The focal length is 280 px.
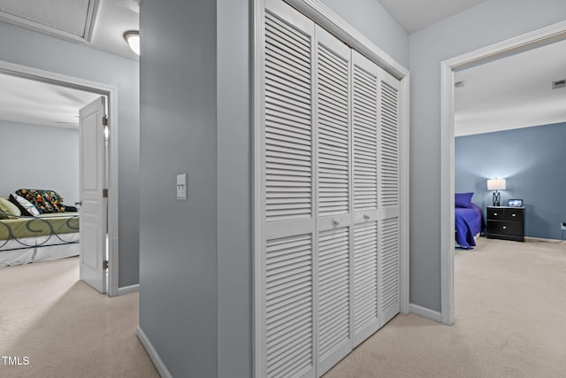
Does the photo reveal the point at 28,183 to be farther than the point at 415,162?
Yes

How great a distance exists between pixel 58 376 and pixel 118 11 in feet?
8.19

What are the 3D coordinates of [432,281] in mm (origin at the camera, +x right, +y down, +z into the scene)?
(1229, 759, 2295)

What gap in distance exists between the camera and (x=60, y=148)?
20.8ft

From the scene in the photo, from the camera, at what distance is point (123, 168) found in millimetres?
2918

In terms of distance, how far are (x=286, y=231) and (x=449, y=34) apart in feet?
7.02

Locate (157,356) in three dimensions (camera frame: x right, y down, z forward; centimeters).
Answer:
(-75, 100, 166)

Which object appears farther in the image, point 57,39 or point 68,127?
point 68,127

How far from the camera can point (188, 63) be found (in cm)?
132

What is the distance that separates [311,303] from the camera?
152 cm

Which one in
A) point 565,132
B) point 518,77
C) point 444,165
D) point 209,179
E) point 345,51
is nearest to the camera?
point 209,179

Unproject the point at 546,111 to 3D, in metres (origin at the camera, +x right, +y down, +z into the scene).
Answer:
(4.73, -1.38, 5.00)

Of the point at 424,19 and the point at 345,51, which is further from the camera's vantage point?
the point at 424,19

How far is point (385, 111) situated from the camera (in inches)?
87.6

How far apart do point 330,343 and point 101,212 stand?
2.51 m

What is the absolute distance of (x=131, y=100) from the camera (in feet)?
9.73

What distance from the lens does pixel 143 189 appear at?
6.23 feet

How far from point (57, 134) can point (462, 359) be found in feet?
26.3

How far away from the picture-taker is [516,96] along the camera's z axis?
165 inches

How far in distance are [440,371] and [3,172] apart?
785cm

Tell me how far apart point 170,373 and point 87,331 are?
106 cm

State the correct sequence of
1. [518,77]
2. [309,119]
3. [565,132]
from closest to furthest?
[309,119] → [518,77] → [565,132]

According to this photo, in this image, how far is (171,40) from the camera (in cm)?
151
